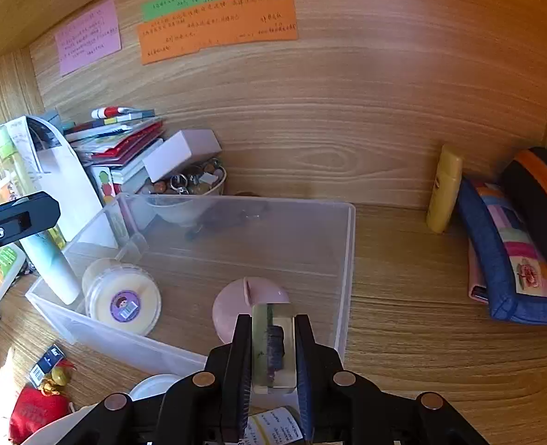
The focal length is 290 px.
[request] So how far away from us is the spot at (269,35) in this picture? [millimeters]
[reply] 274 millimeters from the camera.
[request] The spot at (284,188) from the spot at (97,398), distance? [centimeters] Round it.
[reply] Close to 33 centimeters.
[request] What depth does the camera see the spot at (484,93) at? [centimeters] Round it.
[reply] The depth is 24 centimeters.
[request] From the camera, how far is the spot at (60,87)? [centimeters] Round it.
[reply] That's 36 centimeters.
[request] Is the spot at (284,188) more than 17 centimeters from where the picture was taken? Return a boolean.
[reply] True
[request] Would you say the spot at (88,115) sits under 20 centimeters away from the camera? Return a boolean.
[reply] False
